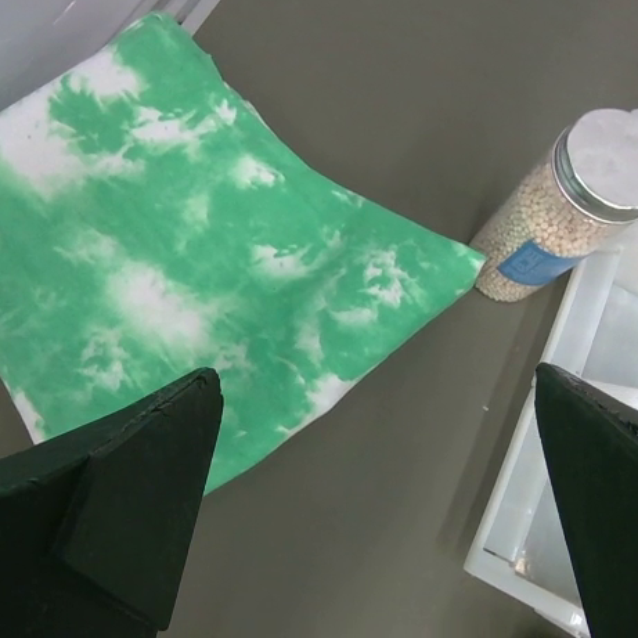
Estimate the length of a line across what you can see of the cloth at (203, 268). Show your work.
Real span ≈ 26.2 cm
Edges: (68, 72), (308, 421)
Apparent span = sqrt((308 - 68)^2 + (421 - 72)^2) = 424 px
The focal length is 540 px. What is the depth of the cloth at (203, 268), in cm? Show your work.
Distance from the camera = focal length * real span / apparent span = 540 * 26.2 / 424 = 33.4 cm
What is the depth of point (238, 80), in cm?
40.7
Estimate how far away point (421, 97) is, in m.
0.429
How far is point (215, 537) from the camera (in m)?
0.320
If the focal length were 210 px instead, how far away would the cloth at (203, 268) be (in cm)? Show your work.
Distance from the camera = focal length * real span / apparent span = 210 * 26.2 / 424 = 13.0 cm
